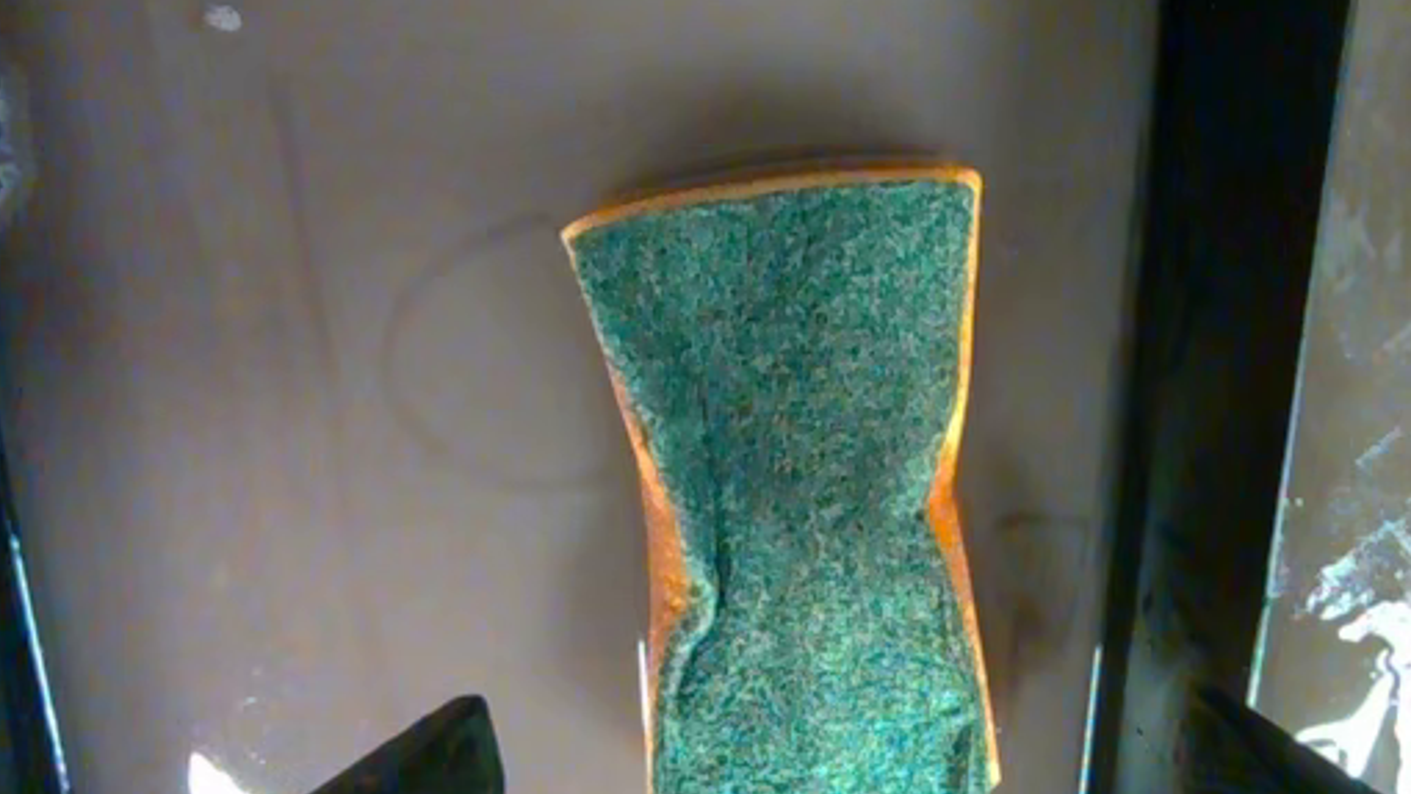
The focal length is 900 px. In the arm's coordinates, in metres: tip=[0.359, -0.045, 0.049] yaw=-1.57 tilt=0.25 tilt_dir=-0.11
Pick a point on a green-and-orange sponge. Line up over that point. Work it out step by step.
Green-and-orange sponge: pixel (800, 507)
Spot straight below the gripper: (832, 623)
Error right in the image ≈ -0.005 m
Error up in the image ≈ 0.016 m
Image right, in the arm's axes = (cos(yaw), sin(yaw)) = (cos(-1.57), sin(-1.57)) = (0.001, -1.000)
Image up, in the arm's axes = (-sin(yaw), cos(yaw)) = (1.000, 0.001)
Move = error right * image right + error up * image up = -0.005 * (0.001, -1.000) + 0.016 * (1.000, 0.001) = (0.016, 0.005) m
Target = tip + move = (0.359, -0.045) + (0.016, 0.005) = (0.375, -0.040) m
Distance to move = sqrt(0.016^2 + 0.005^2) = 0.017 m
Lined up before moving (within 0.02 m)? 0.017 < 0.02, so yes
